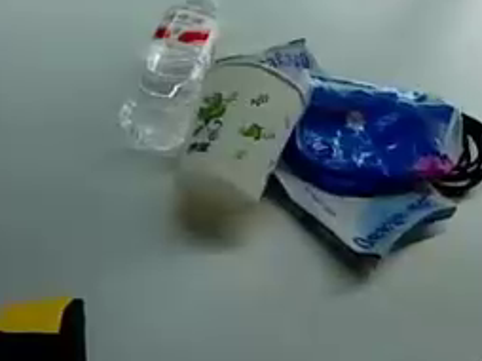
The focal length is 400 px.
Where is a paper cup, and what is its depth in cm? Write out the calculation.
Position in the image: (253, 105)
Opposite edges: (196, 120), (277, 160)
Span in pixels = sqrt((277 - 196)^2 + (160 - 120)^2) = 90 px
Physical span: about 5.5 cm
Distance = focal length * physical span / span in pixels = 400 * 5.5 / 90 = 24.4 cm
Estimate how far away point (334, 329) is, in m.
0.222
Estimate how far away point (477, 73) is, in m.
0.518
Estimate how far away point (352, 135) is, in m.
0.313
